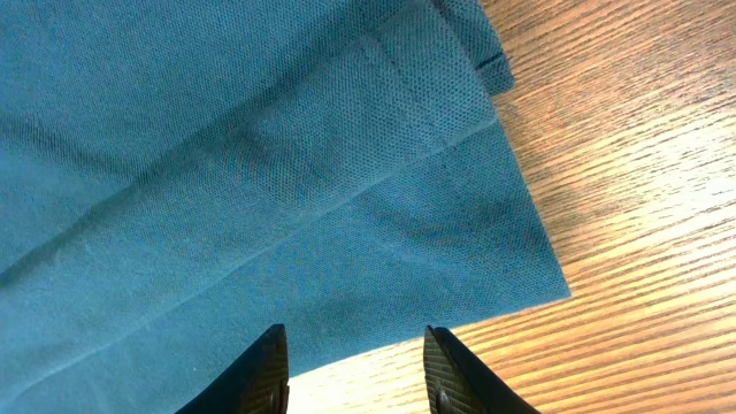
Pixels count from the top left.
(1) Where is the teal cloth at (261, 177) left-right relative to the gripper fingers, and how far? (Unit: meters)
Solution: 0.04 m to the left
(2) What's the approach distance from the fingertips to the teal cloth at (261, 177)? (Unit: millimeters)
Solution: 61 mm
